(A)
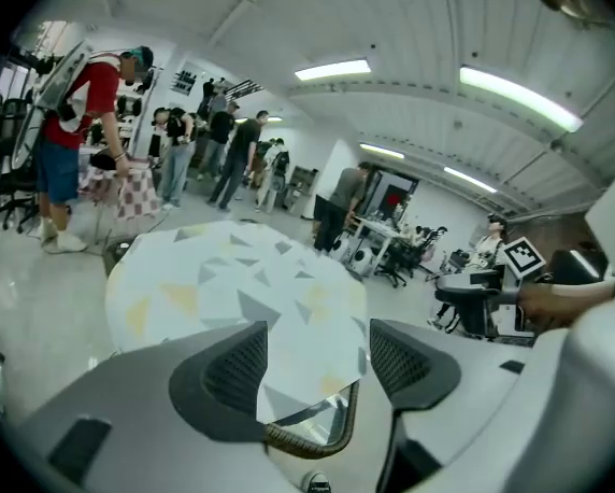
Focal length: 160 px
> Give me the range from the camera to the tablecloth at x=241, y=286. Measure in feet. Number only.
1.2
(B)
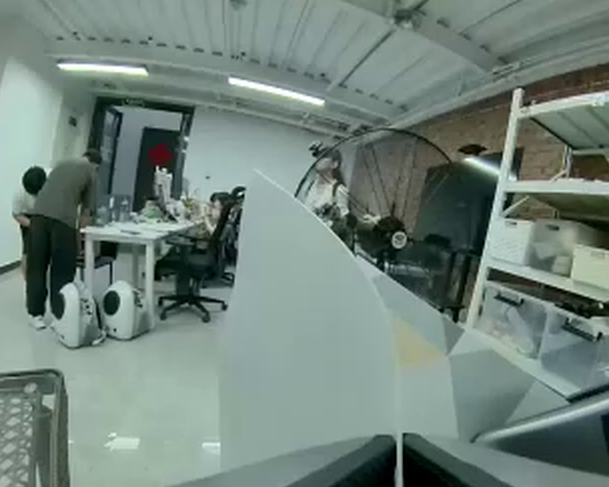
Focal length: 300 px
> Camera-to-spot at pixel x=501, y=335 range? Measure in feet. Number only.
4.2
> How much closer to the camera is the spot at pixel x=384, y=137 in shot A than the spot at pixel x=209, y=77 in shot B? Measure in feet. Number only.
3.1
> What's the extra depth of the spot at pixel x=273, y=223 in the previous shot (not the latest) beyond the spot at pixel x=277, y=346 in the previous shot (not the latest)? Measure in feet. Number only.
9.0
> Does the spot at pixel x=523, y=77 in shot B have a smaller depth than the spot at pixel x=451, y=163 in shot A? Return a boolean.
True
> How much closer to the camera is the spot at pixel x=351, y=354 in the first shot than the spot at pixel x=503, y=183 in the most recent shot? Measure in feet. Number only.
3.4
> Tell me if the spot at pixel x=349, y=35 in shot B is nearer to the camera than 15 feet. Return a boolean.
True
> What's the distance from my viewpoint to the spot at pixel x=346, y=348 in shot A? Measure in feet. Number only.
1.0
